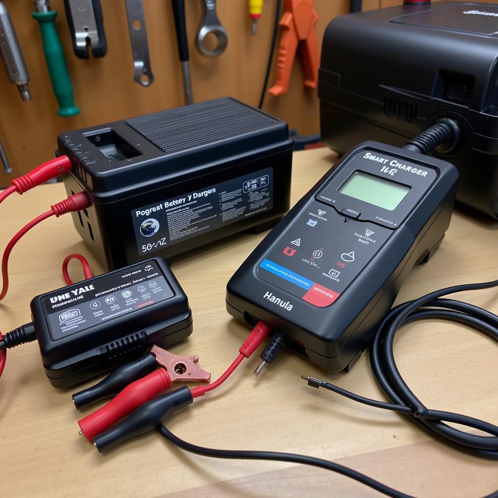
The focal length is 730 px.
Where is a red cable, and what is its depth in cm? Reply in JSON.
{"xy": [243, 354], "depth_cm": 56.8}
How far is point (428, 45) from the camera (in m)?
0.690
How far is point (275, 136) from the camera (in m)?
0.678
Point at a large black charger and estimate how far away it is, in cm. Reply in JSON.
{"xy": [177, 180], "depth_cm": 62.9}
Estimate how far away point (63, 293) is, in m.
0.576
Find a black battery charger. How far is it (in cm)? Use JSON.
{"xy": [346, 250], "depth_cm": 58.3}
